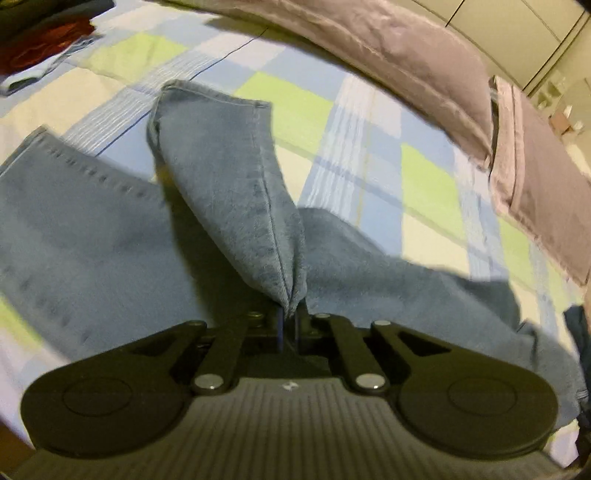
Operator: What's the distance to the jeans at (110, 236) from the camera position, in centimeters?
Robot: 19.1 cm
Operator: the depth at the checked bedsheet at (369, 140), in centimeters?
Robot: 40.2 cm
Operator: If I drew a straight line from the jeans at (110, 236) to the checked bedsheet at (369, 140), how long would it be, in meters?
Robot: 0.376 m
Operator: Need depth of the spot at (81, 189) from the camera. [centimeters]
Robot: 20.0 cm
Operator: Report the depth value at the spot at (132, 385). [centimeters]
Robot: 5.4 cm
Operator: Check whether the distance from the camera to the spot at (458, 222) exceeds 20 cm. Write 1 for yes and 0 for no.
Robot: 1
